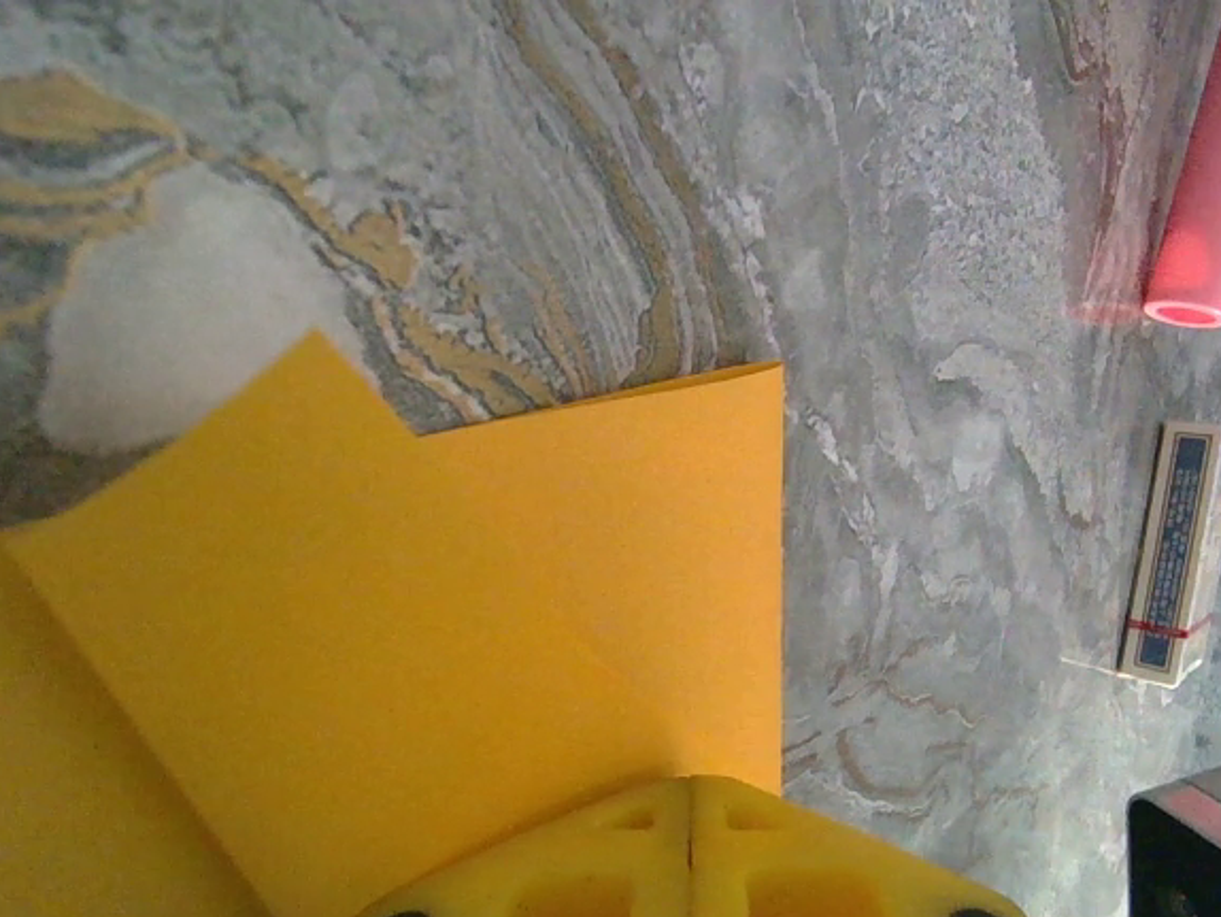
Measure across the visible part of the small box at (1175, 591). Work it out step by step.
Actual span ≈ 8.8 cm
Opposite edges: (1158, 682), (1207, 425)
Span in the image = √((1207 − 1158)² + (682 − 425)²) = 262 px
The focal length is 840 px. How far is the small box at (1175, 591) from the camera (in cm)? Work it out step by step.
Depth = focal length × actual span ÷ span in the image = 840 × 8.8 ÷ 262 = 28.2 cm
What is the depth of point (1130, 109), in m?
0.195
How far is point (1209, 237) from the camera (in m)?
0.219
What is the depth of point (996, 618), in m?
0.180
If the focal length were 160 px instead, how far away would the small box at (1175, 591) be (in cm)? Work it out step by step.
Depth = focal length × actual span ÷ span in the image = 160 × 8.8 ÷ 262 = 5.4 cm
